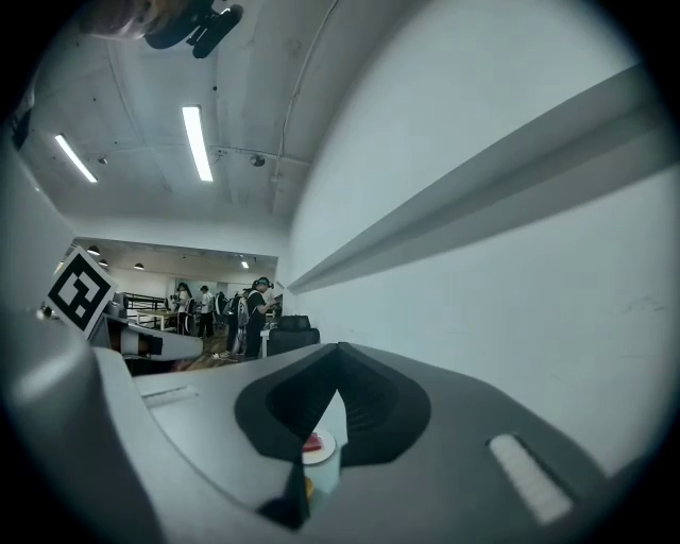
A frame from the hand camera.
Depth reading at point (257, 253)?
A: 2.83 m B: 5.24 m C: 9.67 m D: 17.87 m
A
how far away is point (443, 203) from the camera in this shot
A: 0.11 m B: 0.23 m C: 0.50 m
C
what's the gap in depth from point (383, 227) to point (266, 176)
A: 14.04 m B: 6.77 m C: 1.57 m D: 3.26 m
C
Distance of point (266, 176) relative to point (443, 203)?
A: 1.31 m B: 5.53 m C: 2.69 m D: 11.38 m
C
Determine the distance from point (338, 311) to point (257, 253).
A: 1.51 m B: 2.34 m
B
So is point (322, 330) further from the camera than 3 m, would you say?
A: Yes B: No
B
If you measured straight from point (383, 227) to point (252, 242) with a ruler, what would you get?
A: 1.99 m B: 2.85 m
B
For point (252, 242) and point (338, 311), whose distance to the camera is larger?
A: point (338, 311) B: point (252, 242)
B
